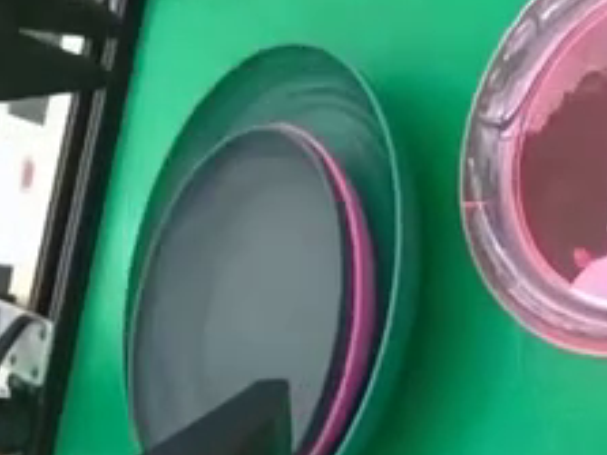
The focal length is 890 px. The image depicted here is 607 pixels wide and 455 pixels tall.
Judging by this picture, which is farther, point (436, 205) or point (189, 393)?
point (189, 393)

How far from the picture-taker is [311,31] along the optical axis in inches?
20.24

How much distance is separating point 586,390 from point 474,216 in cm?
8.4

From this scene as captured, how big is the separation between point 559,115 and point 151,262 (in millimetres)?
266

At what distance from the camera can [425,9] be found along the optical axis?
17.13 inches

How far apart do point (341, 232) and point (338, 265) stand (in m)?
0.020

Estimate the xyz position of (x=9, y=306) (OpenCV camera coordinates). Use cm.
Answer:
(-24.1, 6.6, 75.6)

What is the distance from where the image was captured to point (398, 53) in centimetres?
44.5

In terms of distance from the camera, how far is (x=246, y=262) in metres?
0.468

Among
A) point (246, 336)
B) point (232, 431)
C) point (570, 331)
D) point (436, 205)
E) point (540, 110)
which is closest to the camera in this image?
point (232, 431)

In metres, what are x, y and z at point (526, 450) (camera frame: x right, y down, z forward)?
(0.086, 0.086, 0.330)

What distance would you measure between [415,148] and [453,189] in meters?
0.037

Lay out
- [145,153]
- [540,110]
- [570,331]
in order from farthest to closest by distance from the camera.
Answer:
1. [145,153]
2. [540,110]
3. [570,331]

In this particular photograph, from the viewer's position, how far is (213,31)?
61.0cm

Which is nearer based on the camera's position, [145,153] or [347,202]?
[347,202]

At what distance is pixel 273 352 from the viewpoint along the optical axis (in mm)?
431

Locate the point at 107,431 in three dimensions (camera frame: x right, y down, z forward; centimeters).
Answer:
(-13.4, 14.2, 62.0)

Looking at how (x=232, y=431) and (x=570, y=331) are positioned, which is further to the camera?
(x=570, y=331)

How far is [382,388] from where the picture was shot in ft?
1.187

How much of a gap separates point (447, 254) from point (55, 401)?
1.345 feet

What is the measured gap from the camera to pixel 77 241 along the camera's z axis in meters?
0.693

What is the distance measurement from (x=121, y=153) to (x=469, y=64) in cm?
36.0

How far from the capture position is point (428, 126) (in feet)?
1.365
